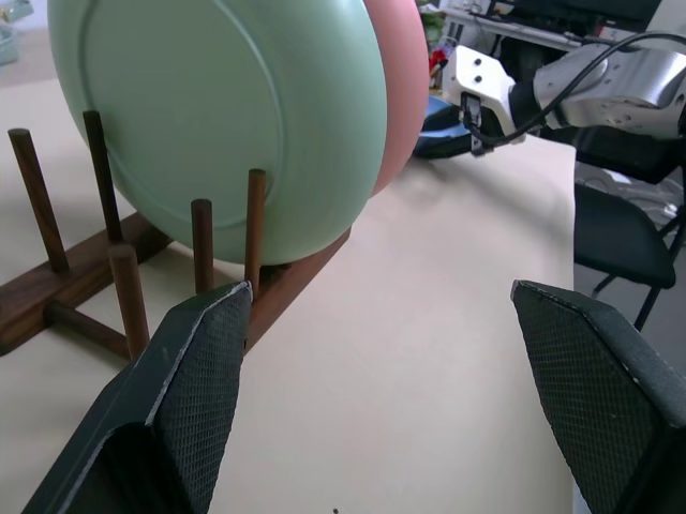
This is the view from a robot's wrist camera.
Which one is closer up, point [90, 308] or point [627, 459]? point [627, 459]
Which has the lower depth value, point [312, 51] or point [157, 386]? point [157, 386]
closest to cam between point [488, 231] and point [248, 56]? point [248, 56]
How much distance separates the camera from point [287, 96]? 18.0cm
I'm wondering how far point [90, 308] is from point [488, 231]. 32.1cm
